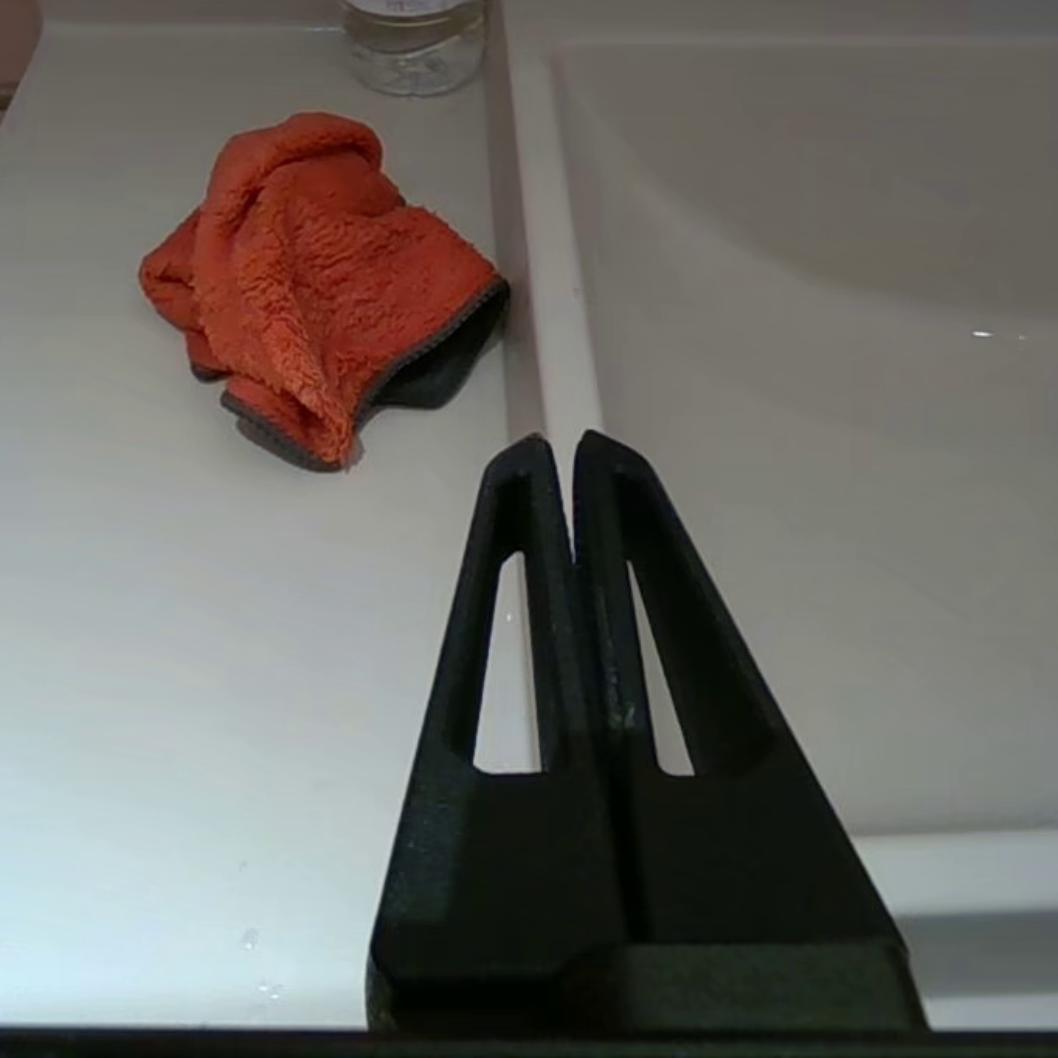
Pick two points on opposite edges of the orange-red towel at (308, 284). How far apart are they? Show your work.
Actual span ≈ 10.2 cm
Endpoints: (209, 174), (421, 409)
Span in pixels = sqrt((421 - 209)^2 + (409 - 174)^2) = 316 px
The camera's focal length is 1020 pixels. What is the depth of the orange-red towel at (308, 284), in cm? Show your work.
Distance = focal length * actual span / span in pixels = 1020 * 10.2 / 316 = 32.9 cm
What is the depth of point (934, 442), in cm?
42.0
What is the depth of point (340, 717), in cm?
28.0
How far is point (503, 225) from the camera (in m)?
0.383
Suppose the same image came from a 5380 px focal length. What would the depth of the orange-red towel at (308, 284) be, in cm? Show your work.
Distance = focal length * actual span / span in pixels = 5380 * 10.2 / 316 = 173.7 cm
